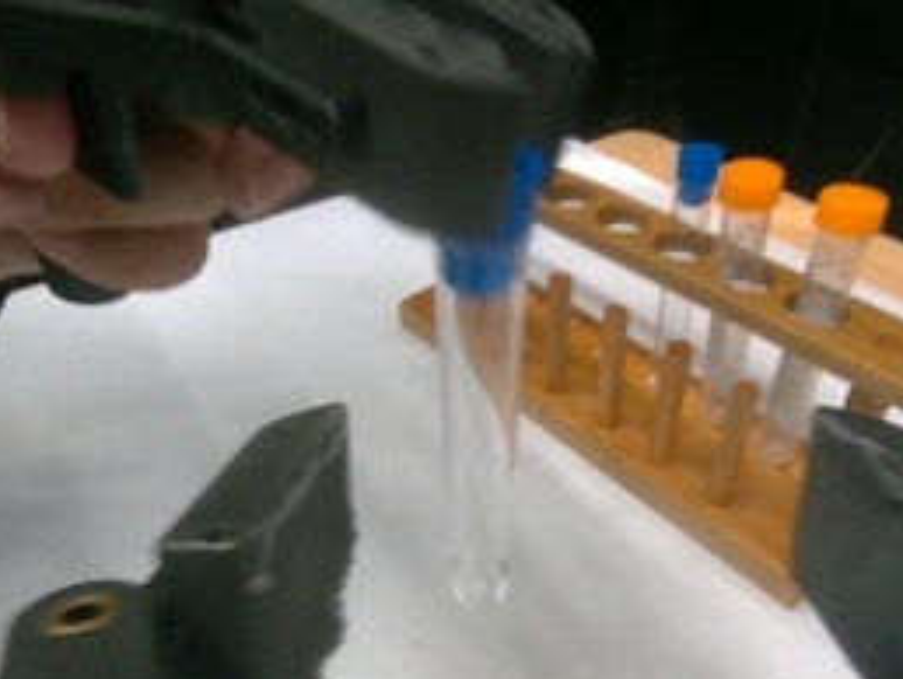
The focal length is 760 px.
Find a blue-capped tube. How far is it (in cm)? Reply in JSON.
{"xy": [481, 264], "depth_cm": 11.1}
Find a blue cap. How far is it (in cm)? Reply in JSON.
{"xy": [698, 162], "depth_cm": 27.9}
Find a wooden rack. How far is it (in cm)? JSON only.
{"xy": [617, 411], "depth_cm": 32.4}
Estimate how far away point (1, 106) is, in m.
0.122
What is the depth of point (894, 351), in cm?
25.0
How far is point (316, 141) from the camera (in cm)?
10.0
